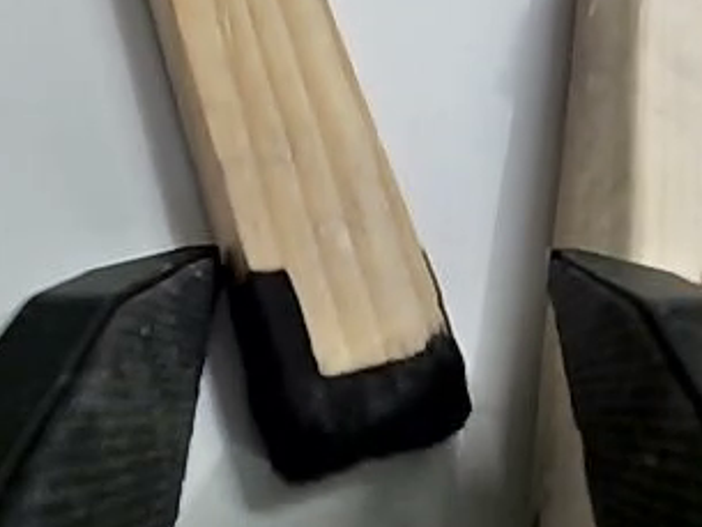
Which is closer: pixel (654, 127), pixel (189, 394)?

Pixel (189, 394)

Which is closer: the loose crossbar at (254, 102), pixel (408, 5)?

The loose crossbar at (254, 102)

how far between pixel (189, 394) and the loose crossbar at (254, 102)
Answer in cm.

4.2 centimeters

